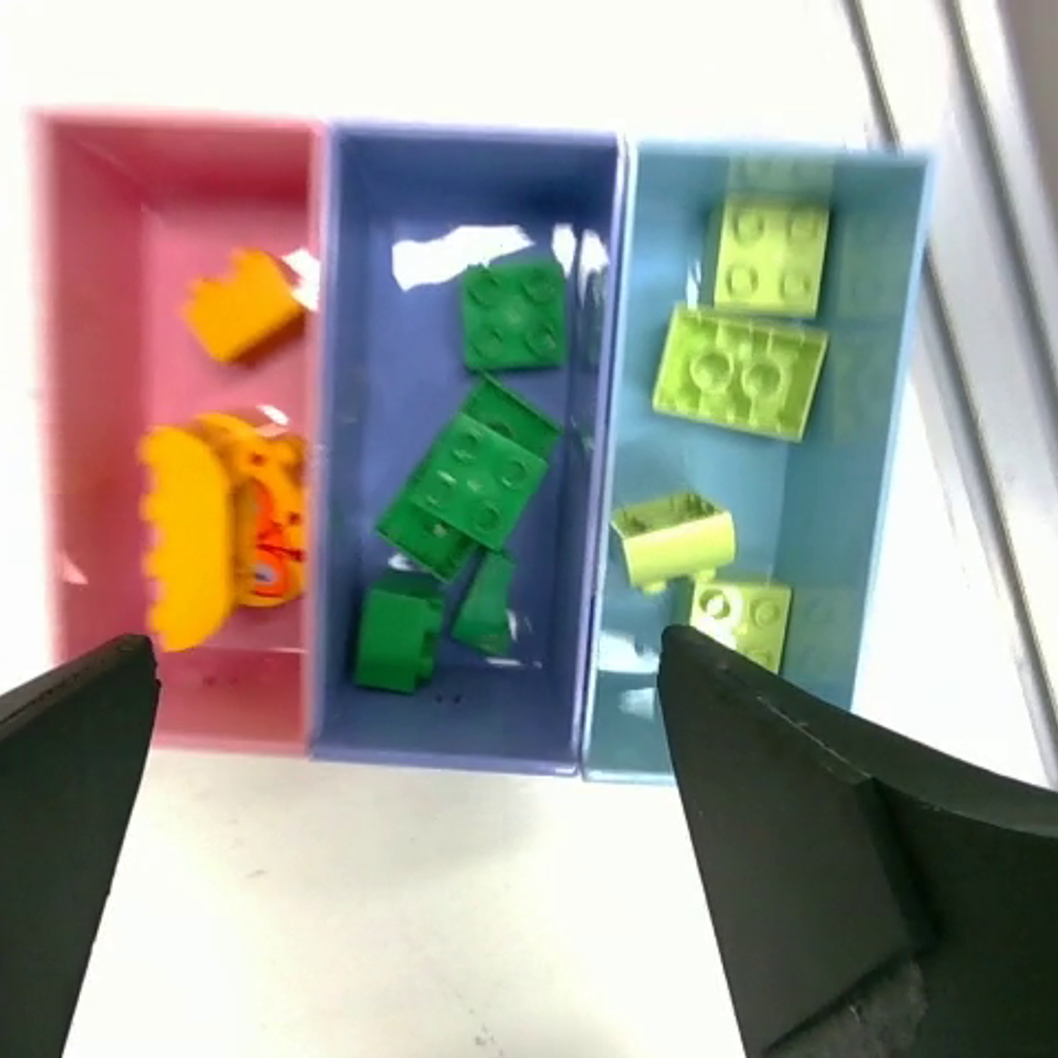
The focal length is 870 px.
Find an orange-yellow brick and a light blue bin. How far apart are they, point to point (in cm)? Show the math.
Orange-yellow brick: at (245, 305), depth ≈ 25.8 cm
Light blue bin: at (873, 530), depth ≈ 22.8 cm
Difference across the image ≈ 18.4 cm
Depth difference = 25.8 - 22.8 = 3.0 cm
Distance = √(difference across the image² + depth difference²) = √(18.4² + 3.0²) = 18.6 cm
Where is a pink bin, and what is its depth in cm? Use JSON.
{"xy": [91, 375], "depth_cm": 24.9}
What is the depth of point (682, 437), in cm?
29.0
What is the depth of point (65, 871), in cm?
11.2
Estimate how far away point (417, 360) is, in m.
0.290
